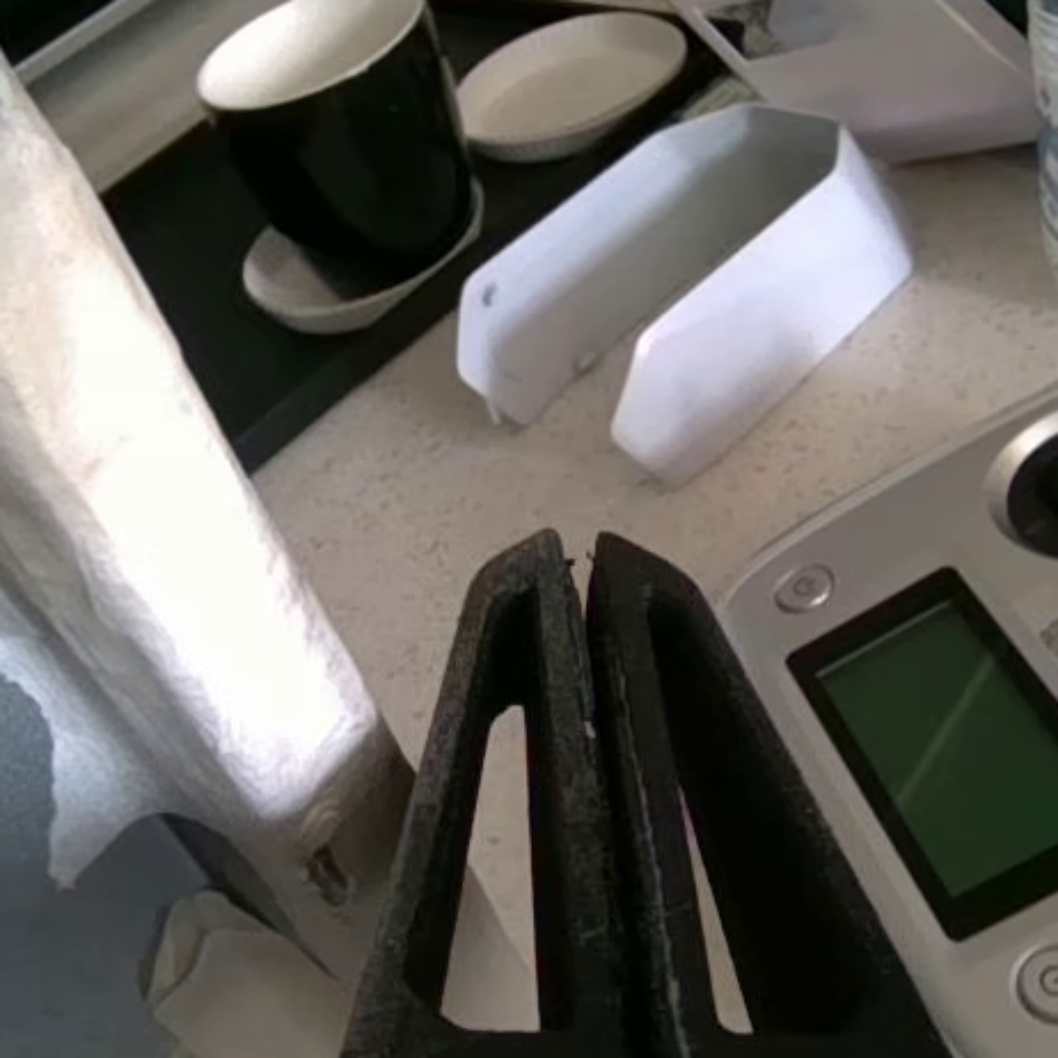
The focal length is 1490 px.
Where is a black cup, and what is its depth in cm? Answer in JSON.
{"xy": [330, 95], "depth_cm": 53.2}
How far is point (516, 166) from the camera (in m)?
0.63
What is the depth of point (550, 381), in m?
0.52
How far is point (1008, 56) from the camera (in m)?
0.46
